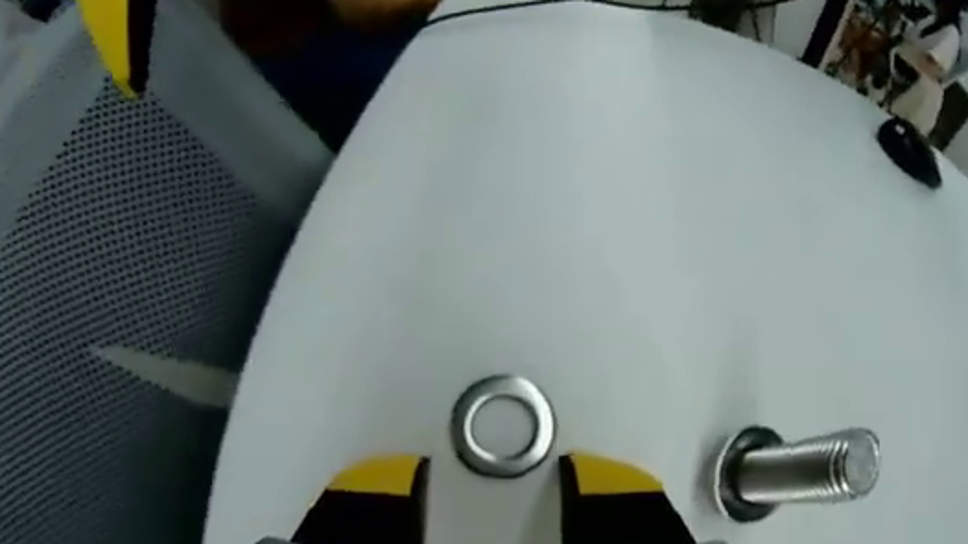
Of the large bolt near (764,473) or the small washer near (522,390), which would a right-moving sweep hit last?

the large bolt

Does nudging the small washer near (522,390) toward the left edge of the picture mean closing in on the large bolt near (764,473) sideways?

no

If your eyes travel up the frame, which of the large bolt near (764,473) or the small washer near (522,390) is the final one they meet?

the small washer

